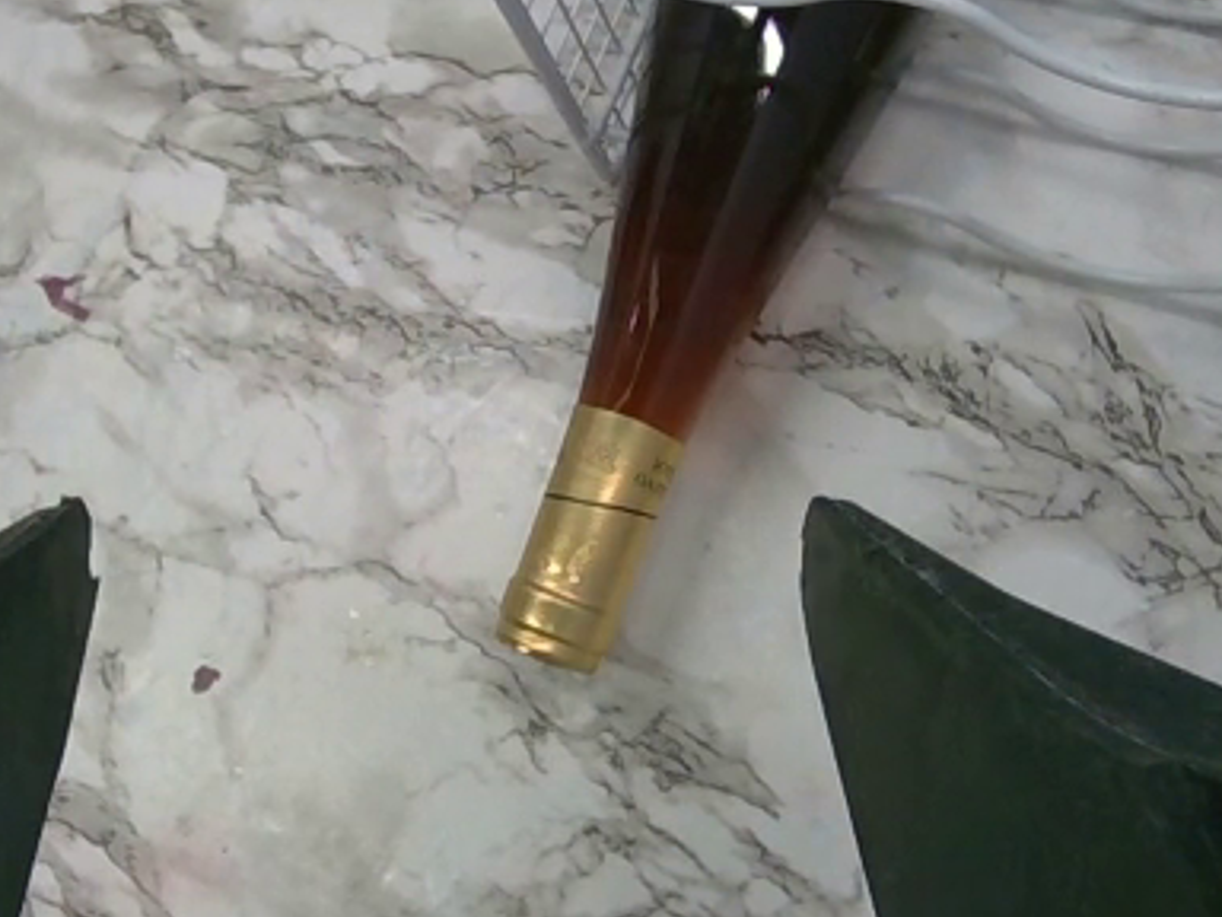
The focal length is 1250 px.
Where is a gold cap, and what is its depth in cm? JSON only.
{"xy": [603, 498], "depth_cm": 30.5}
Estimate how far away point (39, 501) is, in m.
0.41
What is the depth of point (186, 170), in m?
0.43
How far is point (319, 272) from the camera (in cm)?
40.5
